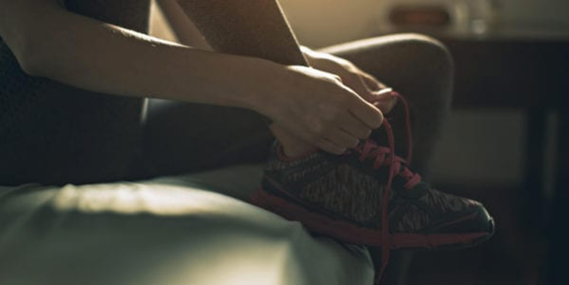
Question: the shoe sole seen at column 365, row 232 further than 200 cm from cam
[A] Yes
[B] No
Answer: B

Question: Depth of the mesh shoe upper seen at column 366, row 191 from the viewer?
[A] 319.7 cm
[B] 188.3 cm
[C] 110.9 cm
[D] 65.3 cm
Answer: C

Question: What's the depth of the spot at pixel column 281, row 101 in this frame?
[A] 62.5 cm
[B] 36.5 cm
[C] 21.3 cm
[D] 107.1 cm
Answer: D

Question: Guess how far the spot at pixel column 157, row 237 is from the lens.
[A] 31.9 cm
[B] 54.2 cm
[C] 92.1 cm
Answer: C

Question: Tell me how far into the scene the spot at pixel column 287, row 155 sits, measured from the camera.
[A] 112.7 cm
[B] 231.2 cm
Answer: A

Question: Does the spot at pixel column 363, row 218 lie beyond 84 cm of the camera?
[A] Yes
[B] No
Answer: A

